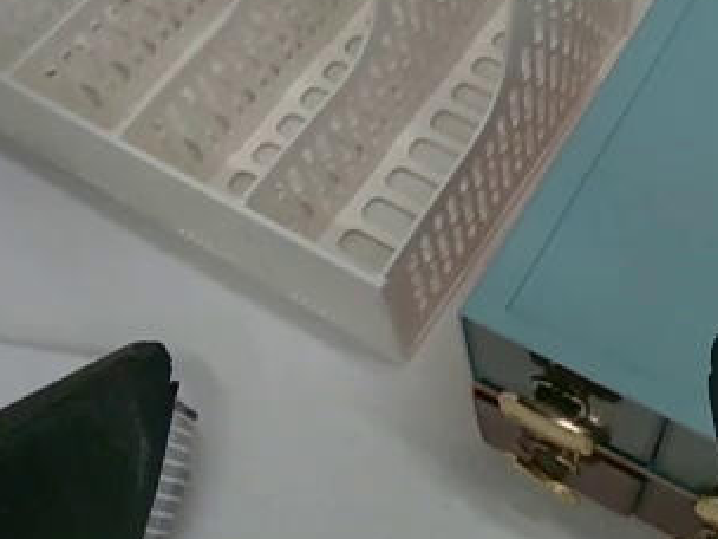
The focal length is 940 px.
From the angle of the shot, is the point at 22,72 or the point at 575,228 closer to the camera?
the point at 575,228

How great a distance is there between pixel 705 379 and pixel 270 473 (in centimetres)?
23.9

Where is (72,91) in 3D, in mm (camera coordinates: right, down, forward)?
(-165, -104, 562)

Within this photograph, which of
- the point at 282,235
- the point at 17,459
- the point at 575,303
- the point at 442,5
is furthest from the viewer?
the point at 442,5

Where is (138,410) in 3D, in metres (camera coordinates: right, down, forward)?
(-0.031, 0.020, 0.139)

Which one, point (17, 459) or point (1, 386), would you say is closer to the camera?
point (17, 459)

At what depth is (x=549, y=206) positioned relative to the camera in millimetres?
345

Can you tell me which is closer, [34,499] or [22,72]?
[34,499]

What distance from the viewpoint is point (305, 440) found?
47.7 cm

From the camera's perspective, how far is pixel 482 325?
1.081 ft

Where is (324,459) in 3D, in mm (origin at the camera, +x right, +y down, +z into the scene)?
(-16, 94, 470)

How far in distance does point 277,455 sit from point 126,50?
0.868 ft

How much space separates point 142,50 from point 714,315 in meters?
0.401

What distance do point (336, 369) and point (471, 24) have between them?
0.735ft

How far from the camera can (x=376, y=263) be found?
1.684 ft

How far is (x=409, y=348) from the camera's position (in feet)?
1.578

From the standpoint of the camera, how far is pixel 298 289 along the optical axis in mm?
489

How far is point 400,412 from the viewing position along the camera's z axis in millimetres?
474

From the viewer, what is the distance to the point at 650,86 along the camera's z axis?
364 mm

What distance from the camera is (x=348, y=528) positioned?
0.452 metres

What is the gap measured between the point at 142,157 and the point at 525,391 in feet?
0.738

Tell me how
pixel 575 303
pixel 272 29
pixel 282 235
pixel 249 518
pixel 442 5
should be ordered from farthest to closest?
pixel 272 29, pixel 442 5, pixel 249 518, pixel 282 235, pixel 575 303

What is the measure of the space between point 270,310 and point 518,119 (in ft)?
0.551
